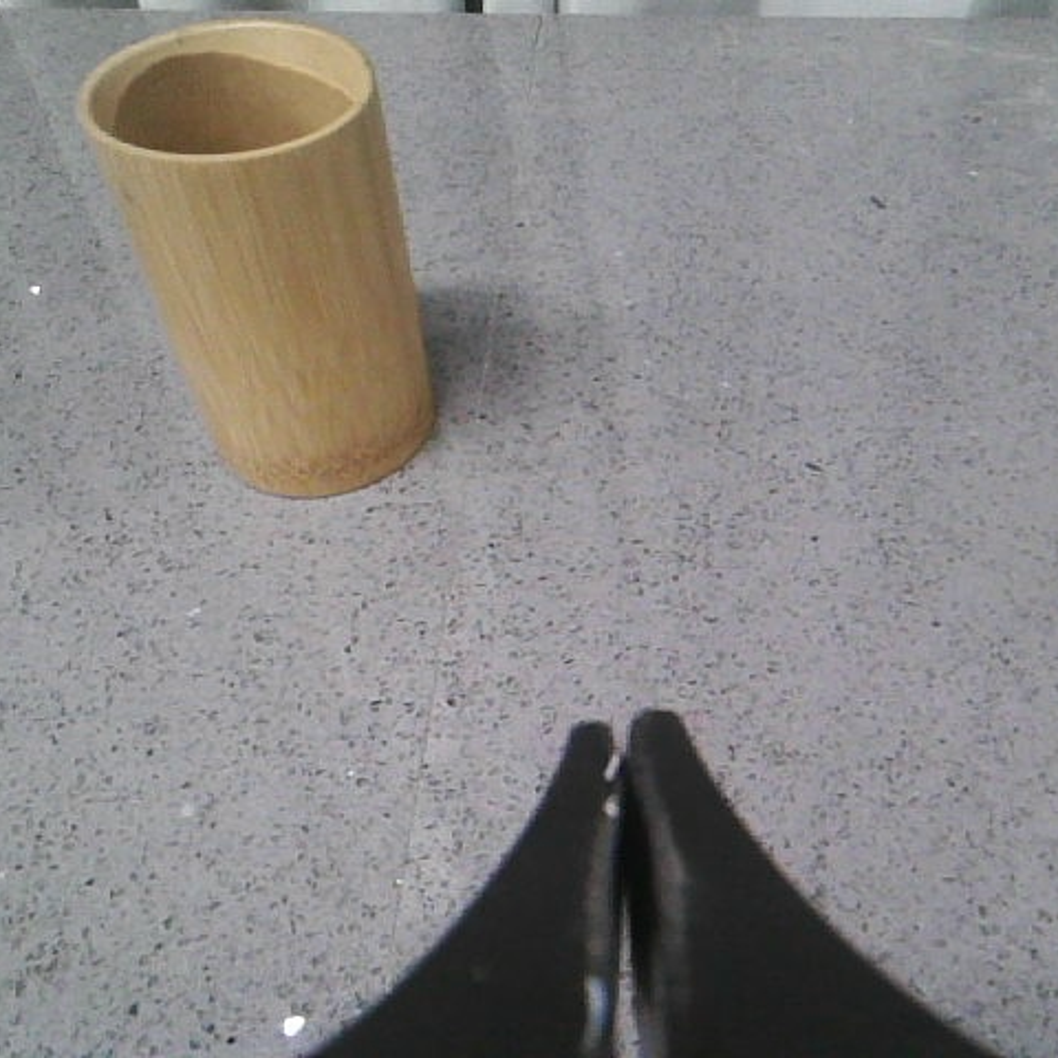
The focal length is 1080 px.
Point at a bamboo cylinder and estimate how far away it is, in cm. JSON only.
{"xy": [236, 133], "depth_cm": 34.7}
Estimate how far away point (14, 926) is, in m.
0.275
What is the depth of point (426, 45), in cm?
60.2
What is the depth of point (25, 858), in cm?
28.7
